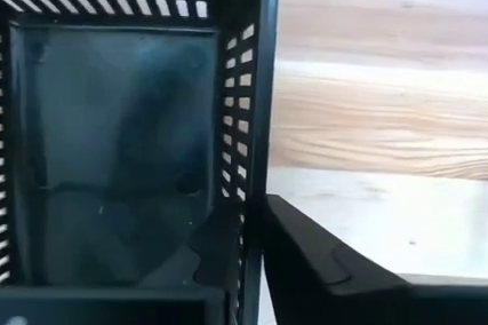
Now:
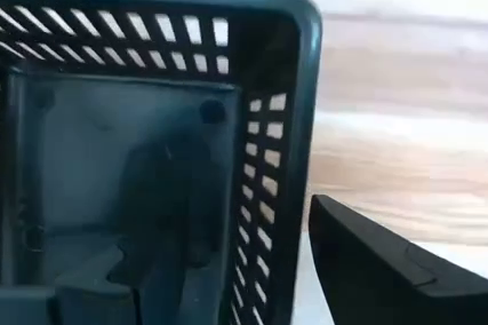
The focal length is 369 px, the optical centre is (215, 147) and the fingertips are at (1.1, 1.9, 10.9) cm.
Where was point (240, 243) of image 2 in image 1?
[223, 183]
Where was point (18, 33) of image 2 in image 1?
out of view
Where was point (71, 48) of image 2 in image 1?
out of view
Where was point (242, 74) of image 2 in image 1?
[219, 17]
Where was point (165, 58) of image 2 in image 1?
[150, 5]
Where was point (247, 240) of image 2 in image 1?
[228, 179]
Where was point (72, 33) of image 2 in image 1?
out of view
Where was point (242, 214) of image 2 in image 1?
[223, 157]
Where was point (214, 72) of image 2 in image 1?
[194, 17]
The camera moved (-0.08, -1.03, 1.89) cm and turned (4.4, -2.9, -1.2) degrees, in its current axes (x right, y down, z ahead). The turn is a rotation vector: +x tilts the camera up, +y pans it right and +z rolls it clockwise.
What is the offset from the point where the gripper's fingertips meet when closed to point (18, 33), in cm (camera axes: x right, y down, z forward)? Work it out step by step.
Match in image 1: out of view, so can't triangulate
Depth by eye ~ 10.0 cm
Right of the camera = (x - centre x) * depth / focal length = (18 - 215) * 10.0 / 369 = -5.3 cm
Down from the camera = (y - centre y) * depth / focal length = (33 - 147) * 10.0 / 369 = -3.1 cm
Offset = (right, down, depth) - fingertips = (-5.3, -3.1, 10.0) - (1.1, 1.9, 10.9) = (-6.4, -5.0, -0.9) cm
Is that point where the fingertips would close? no
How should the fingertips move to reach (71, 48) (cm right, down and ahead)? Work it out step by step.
Match in image 1: out of view, so can't triangulate
Depth by eye ~ 10.9 cm
Right of the camera = (x - centre x) * depth / focal length = (71 - 215) * 10.9 / 369 = -4.3 cm
Down from the camera = (y - centre y) * depth / focal length = (48 - 147) * 10.9 / 369 = -2.9 cm
Offset = (right, down, depth) - fingertips = (-4.3, -2.9, 10.9) - (1.1, 1.9, 10.9) = (-5.4, -4.8, 0.0) cm
Is that point where the fingertips would close? no
